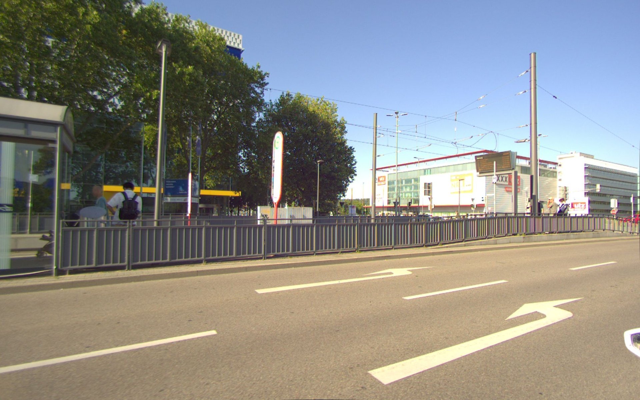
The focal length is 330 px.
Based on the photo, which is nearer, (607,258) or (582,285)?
(582,285)

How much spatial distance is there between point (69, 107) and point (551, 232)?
3247 centimetres

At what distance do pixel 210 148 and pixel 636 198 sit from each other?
44.7 metres

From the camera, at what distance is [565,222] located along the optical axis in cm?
1671

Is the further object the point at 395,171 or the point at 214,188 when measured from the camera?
the point at 214,188

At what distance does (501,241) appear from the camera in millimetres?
13110

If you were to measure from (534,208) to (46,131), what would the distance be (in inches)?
717

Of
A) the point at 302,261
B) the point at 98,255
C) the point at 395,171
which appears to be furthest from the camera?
the point at 395,171

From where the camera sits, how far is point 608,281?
6907mm

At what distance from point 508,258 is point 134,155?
33.3 metres

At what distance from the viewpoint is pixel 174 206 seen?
53.8 metres

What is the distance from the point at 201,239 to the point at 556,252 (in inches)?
451

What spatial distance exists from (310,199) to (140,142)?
60.9ft

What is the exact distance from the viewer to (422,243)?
1131 centimetres

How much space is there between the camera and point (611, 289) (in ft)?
20.4

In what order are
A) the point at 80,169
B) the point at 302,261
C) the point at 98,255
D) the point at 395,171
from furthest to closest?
the point at 395,171 > the point at 80,169 > the point at 302,261 > the point at 98,255

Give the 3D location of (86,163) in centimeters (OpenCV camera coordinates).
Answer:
(-1817, -291, 2530)

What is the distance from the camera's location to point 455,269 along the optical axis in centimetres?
778

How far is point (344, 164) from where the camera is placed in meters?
41.5

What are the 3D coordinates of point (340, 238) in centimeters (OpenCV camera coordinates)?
(51, 97, 928)

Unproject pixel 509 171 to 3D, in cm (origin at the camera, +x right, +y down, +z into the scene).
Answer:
(817, -131, 1432)

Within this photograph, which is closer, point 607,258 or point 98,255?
point 98,255

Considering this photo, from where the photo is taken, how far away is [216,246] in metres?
7.37
